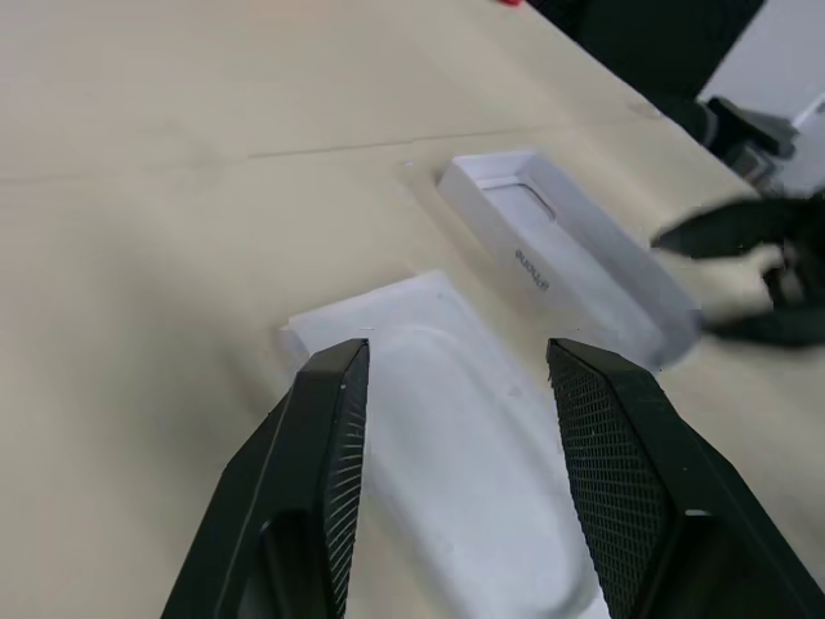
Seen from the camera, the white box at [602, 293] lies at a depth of 32.5 centimeters.
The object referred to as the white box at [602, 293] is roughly 18.1 centimeters long.
